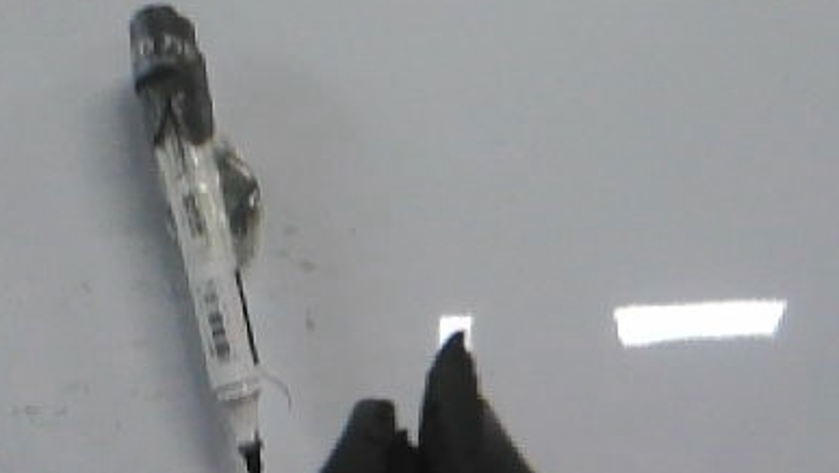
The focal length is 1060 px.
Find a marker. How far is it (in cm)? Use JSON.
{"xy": [168, 61], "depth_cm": 31.2}
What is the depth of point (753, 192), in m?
0.34
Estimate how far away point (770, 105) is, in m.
0.35
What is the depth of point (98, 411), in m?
0.33
